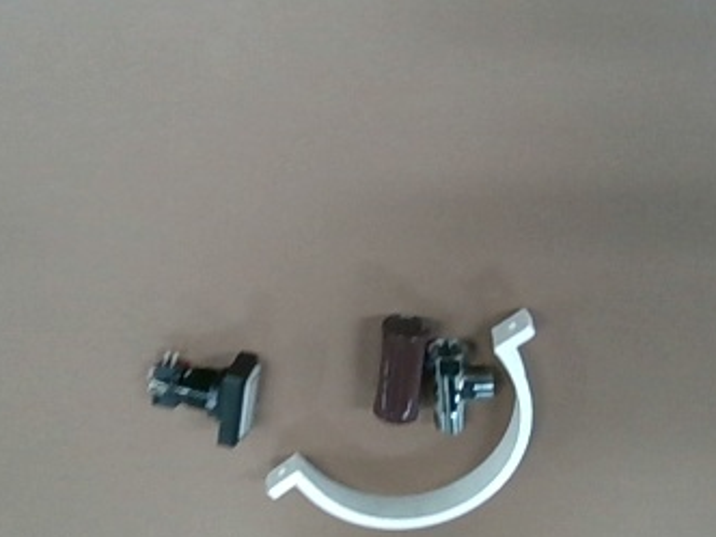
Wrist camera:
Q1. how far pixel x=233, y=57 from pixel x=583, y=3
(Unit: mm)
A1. 187 millimetres

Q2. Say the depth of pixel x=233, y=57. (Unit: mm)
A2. 448 millimetres

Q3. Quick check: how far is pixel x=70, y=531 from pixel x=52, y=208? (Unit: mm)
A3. 230 millimetres

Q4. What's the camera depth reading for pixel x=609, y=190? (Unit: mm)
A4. 477 millimetres

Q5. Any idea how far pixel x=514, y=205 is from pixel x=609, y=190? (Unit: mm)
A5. 55 millimetres

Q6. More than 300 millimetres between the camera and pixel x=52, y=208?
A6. Yes

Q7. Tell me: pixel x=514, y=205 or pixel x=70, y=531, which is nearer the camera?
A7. Pixel x=514, y=205

